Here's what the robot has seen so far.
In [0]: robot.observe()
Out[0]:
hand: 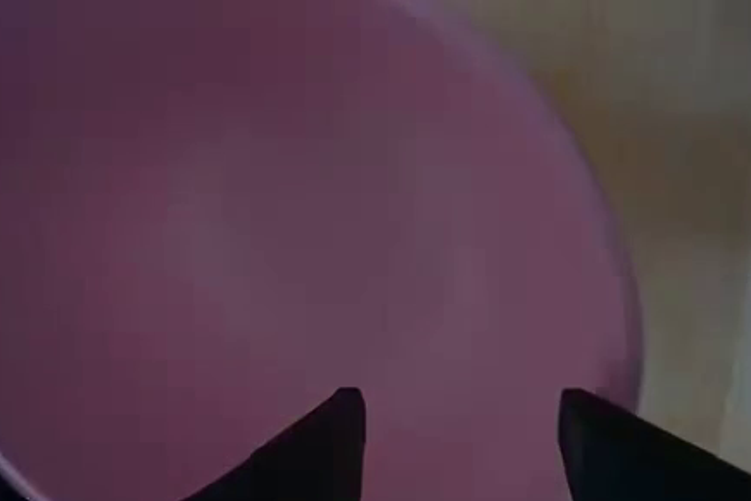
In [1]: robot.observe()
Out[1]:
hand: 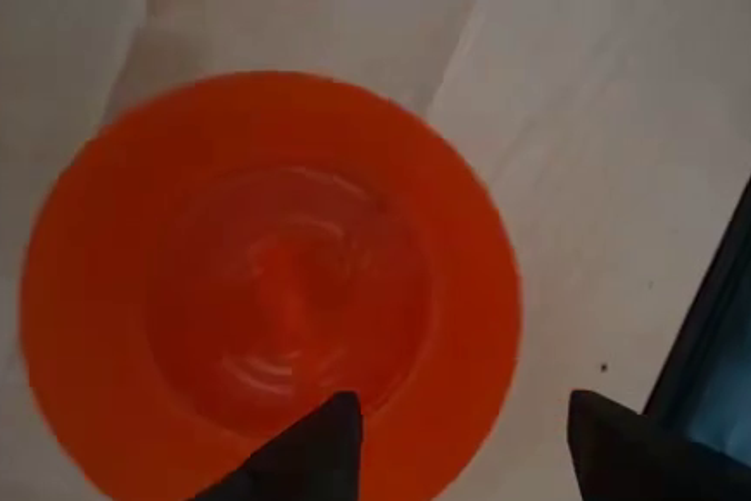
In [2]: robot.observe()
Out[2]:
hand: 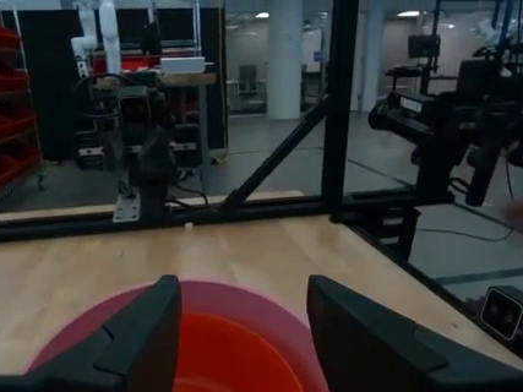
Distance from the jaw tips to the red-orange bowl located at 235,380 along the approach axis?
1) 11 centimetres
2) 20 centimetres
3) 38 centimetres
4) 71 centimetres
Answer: 1
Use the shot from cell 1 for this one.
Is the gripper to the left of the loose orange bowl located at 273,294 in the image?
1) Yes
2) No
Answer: 2
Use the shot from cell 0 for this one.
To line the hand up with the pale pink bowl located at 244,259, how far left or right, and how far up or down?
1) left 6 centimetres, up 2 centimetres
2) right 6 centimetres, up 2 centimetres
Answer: 1
